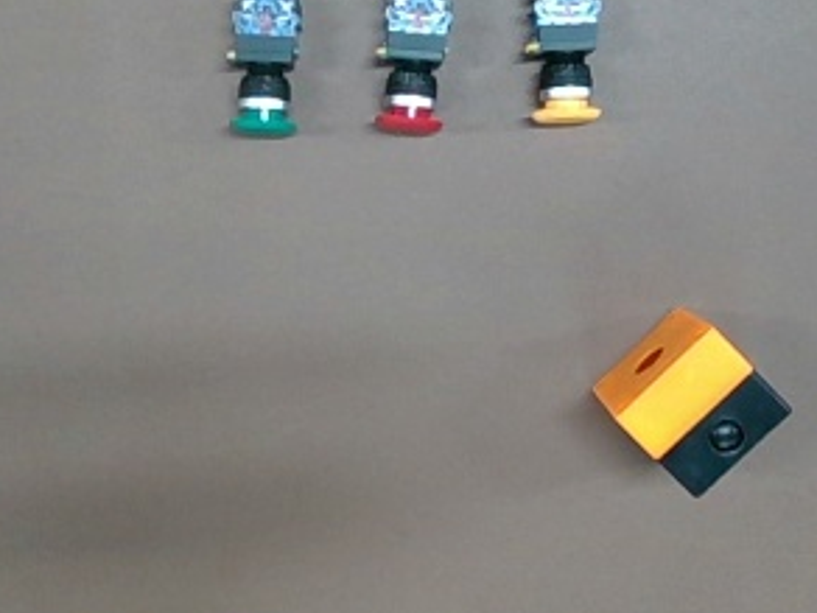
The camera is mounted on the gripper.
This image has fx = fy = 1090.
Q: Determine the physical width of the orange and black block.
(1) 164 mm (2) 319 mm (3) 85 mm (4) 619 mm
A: 3
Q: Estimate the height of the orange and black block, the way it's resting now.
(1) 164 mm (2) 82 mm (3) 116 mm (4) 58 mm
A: 2
